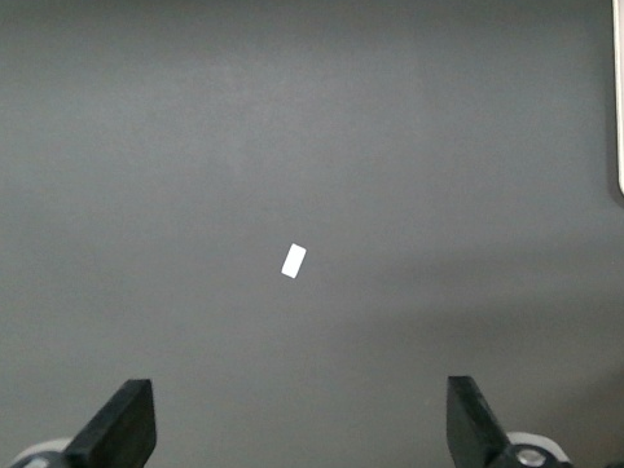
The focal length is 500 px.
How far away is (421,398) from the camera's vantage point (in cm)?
58.8

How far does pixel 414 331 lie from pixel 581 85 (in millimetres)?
325

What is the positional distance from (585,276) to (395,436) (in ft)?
0.94

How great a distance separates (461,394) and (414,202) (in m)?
0.44

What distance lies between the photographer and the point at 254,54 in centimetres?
54.3

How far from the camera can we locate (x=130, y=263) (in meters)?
0.59

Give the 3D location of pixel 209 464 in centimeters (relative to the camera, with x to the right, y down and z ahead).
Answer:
(-12.5, 28.1, 62.3)

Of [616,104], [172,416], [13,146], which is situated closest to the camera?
[616,104]

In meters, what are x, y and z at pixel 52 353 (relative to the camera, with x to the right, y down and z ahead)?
(-0.307, 0.142, 0.610)

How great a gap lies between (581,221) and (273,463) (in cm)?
45.7

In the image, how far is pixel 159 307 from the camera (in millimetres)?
592

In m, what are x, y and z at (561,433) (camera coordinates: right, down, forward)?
(0.295, 0.237, 0.585)

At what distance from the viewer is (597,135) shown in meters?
0.52

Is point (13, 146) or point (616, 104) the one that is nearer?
point (616, 104)

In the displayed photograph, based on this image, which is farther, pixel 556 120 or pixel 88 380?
pixel 88 380

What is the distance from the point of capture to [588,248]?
54.2 centimetres

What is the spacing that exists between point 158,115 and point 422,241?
1.066ft

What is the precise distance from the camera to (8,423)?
63.0 cm

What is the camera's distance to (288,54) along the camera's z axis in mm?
540

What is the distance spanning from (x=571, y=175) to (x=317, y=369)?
1.175 feet

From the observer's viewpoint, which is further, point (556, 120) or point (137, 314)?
point (137, 314)

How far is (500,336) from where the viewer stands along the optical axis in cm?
56.6

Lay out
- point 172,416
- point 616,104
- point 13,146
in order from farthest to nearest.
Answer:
point 172,416, point 13,146, point 616,104
